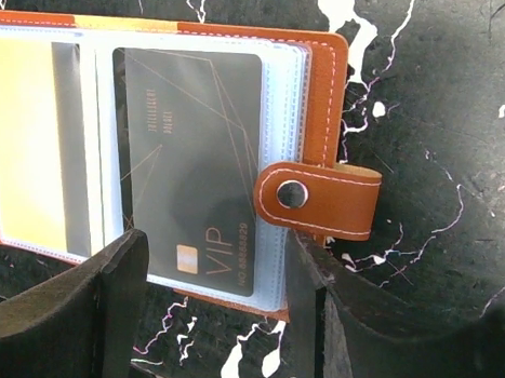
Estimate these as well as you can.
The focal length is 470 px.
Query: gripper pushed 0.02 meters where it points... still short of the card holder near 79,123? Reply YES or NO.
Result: YES
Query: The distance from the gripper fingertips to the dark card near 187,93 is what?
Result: 0.049 meters
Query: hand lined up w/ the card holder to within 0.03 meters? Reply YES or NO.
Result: NO
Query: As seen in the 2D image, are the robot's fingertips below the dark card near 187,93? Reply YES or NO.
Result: YES
